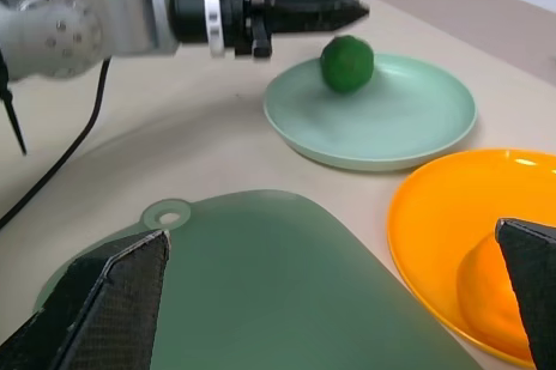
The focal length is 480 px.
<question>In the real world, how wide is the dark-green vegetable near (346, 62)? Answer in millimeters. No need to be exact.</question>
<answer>55 millimetres</answer>
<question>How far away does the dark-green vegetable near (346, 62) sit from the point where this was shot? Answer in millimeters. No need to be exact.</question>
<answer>446 millimetres</answer>
